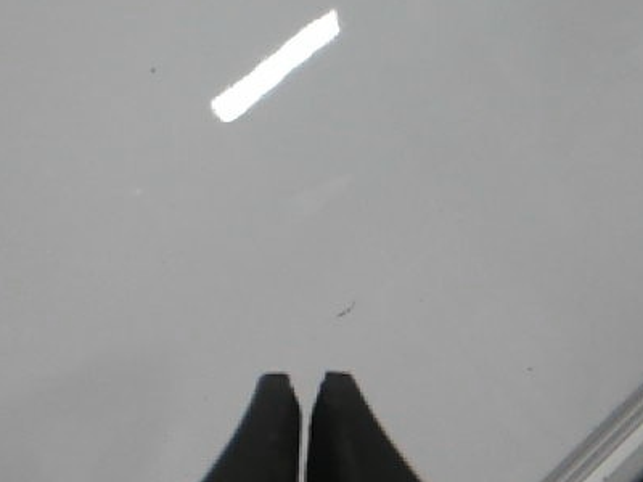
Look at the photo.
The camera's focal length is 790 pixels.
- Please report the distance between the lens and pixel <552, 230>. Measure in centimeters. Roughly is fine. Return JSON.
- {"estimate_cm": 22}
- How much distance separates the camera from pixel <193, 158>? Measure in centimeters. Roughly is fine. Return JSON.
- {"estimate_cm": 18}
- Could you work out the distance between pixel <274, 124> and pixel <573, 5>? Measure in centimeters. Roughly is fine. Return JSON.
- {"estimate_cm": 9}
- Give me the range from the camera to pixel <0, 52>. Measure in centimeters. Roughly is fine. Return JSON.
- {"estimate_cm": 17}
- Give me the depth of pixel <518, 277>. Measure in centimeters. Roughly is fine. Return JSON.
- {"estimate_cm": 21}
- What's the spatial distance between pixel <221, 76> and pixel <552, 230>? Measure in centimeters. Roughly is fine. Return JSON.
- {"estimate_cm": 10}
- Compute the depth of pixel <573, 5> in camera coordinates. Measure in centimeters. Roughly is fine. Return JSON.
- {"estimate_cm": 21}
